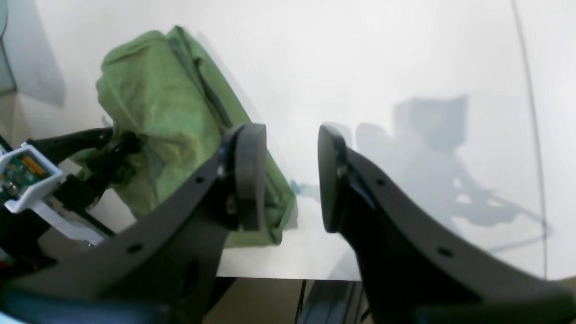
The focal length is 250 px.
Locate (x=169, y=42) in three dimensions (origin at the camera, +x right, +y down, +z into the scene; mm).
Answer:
(-109, -110, 226)

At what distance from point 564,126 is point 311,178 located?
173 mm

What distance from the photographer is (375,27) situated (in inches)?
6.55

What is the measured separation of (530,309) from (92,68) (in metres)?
0.399

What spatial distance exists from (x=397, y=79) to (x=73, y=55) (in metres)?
0.370

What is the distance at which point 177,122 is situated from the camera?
9.46 inches

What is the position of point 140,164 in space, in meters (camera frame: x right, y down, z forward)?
(-0.181, 0.003, 0.301)

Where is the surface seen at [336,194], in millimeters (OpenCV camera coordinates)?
(17, 11, 85)

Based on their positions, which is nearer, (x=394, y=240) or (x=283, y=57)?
(x=394, y=240)

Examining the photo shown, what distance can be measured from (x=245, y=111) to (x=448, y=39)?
0.164 metres

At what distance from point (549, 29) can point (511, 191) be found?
102 mm

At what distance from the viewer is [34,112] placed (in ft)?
1.284

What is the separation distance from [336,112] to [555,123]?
0.444ft

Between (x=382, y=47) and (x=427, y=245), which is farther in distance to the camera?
(x=382, y=47)

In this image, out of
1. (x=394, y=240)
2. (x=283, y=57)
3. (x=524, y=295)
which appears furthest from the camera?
(x=283, y=57)

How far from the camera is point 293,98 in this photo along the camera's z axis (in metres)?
0.208

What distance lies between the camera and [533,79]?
0.145m

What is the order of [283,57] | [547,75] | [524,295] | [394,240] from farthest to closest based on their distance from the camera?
[283,57] → [547,75] → [394,240] → [524,295]

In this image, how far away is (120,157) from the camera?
11.07 inches

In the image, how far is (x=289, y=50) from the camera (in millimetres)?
194

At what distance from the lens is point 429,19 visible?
0.153m

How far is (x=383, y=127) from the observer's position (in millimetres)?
189

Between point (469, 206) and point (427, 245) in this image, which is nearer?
point (427, 245)
